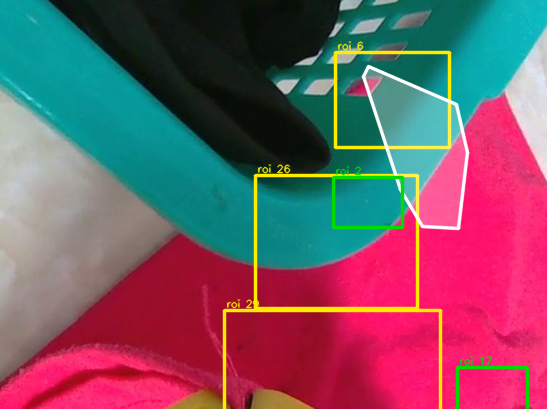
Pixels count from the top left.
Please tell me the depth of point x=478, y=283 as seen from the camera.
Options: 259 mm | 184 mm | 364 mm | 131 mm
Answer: 259 mm
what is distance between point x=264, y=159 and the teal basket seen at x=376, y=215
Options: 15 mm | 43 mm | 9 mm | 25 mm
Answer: 25 mm
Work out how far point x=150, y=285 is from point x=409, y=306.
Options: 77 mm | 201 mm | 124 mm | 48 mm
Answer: 124 mm
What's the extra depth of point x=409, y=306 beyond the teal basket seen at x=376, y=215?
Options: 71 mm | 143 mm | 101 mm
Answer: 143 mm
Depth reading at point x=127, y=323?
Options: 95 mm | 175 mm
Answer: 175 mm
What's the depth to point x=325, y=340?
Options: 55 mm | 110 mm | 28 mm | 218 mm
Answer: 218 mm
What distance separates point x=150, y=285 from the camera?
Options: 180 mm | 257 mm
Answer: 180 mm
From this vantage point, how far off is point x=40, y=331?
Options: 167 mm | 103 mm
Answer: 167 mm
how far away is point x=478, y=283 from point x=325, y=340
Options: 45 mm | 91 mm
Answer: 91 mm
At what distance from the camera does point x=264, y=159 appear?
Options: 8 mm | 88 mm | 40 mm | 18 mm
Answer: 88 mm
